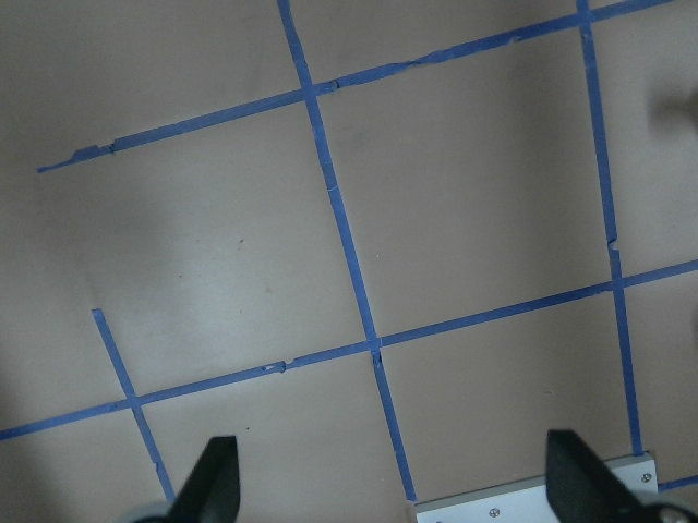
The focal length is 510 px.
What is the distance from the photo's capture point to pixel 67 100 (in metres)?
0.435

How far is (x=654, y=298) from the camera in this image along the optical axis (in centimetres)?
48.5

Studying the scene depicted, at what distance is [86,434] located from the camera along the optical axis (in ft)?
1.687

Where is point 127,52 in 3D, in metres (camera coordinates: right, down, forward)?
(-0.189, -0.176, 0.426)

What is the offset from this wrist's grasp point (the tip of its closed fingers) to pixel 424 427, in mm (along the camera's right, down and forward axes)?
(63, 112, 357)

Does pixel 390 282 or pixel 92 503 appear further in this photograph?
pixel 92 503

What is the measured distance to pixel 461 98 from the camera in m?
0.438

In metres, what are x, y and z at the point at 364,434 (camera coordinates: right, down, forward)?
(0.014, 0.176, 0.518)

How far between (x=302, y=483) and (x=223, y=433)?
100 mm

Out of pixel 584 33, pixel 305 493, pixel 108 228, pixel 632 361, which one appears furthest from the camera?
pixel 305 493

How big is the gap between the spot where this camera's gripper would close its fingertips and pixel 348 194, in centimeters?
32.0

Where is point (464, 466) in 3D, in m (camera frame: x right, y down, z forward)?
(0.118, 0.214, 0.529)

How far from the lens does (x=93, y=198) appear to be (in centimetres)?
45.6

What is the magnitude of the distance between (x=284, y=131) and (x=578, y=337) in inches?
13.42

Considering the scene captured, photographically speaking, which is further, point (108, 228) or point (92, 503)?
point (92, 503)

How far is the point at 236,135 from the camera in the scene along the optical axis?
443mm

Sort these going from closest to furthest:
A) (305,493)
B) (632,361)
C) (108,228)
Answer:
(108,228) → (632,361) → (305,493)

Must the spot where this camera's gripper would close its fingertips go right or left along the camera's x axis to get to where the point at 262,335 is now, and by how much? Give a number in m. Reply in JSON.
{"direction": "left", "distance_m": 0.098}

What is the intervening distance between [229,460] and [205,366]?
38.2 cm

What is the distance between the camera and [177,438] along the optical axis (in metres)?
0.517

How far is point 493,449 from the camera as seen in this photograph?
524 mm

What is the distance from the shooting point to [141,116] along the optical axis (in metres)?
0.439

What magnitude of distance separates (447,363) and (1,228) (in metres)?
0.436

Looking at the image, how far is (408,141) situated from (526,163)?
0.353 feet

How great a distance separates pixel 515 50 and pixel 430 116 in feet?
0.289

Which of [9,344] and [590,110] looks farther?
[9,344]

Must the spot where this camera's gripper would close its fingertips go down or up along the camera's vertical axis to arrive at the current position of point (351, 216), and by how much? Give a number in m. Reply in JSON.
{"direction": "up", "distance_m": 0.099}
